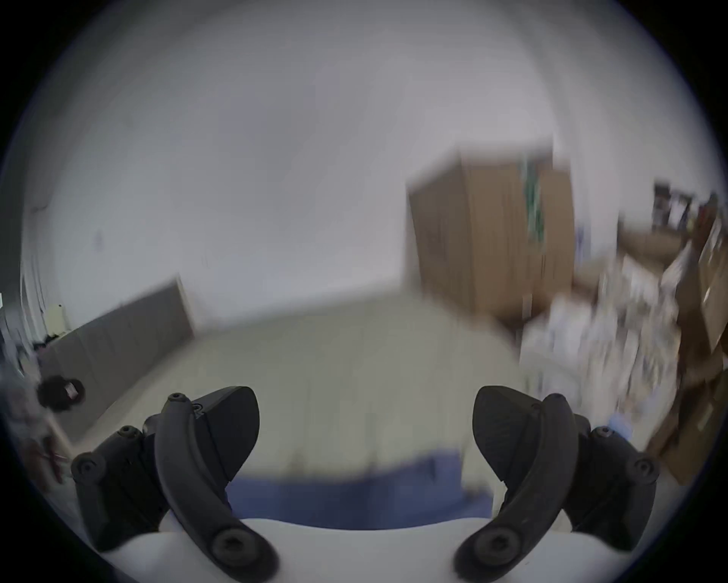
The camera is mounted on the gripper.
- I need to know: is pixel 384,462 over 0.13 m from the camera?
= Yep.
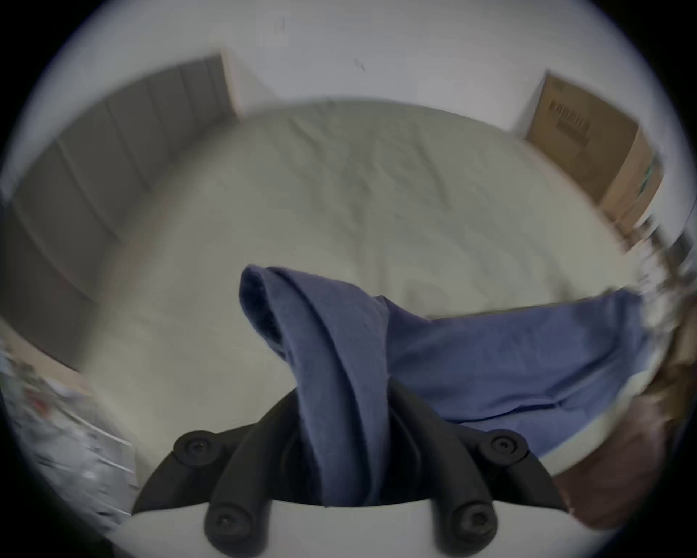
- I need to know: is pixel 428,195 over 0.2 m from the camera?
= Yep.
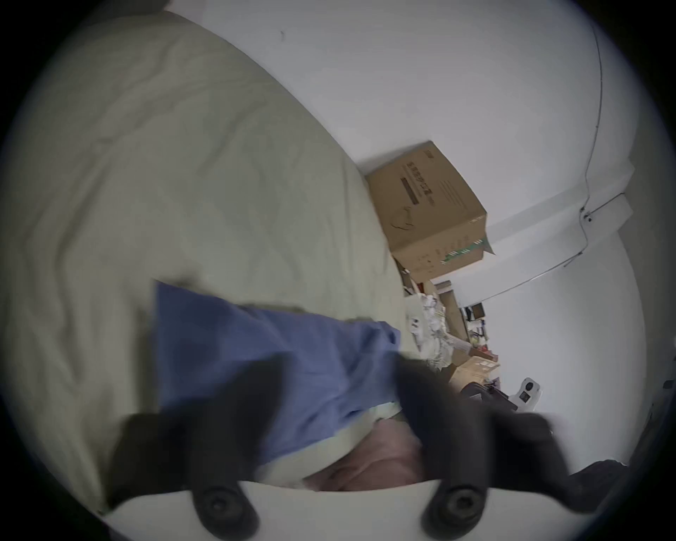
- I need to know: is pixel 415,231 over 0.49 m from the camera?
= Yep.
